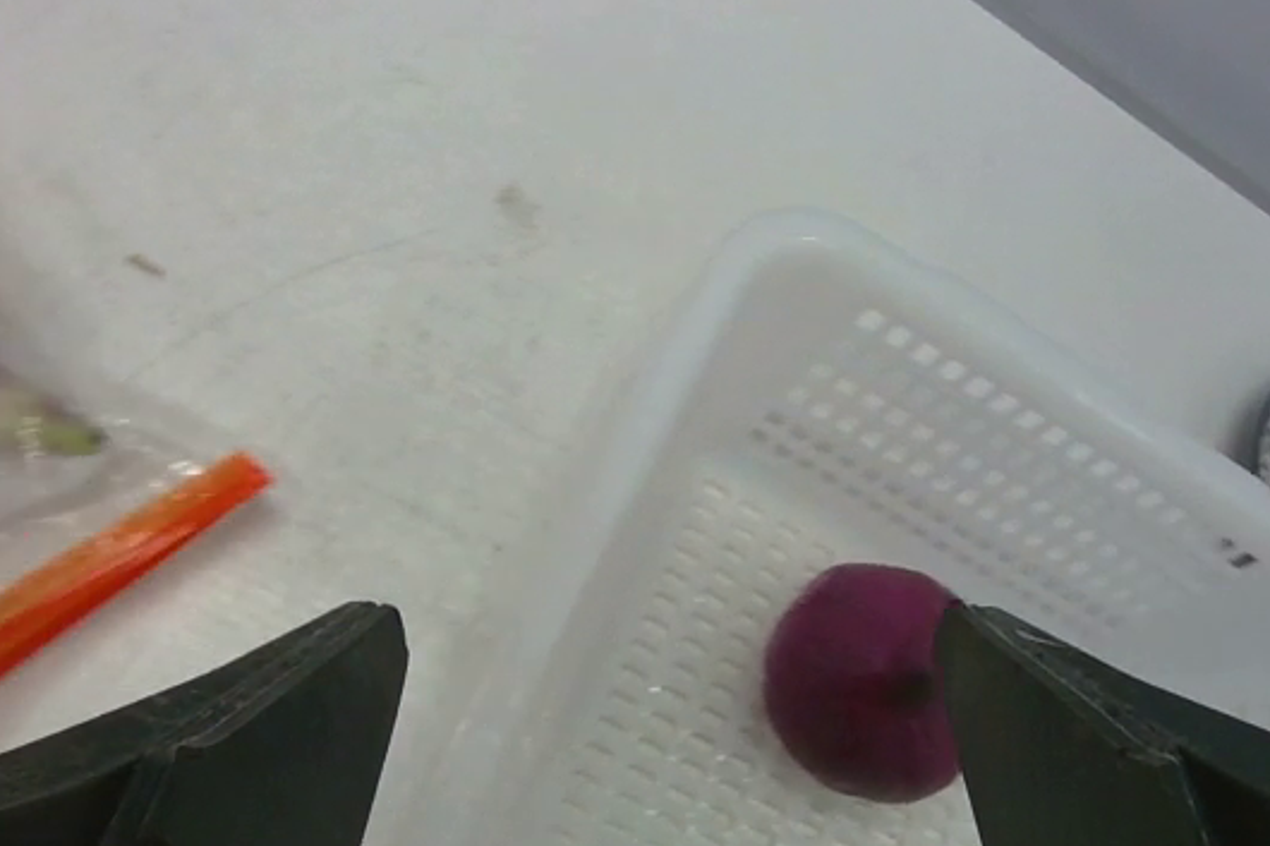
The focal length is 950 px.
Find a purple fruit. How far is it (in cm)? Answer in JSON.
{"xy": [863, 681], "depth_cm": 27.7}
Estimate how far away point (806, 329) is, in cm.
29.1
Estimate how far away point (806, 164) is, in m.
0.41
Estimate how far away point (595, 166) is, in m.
0.38
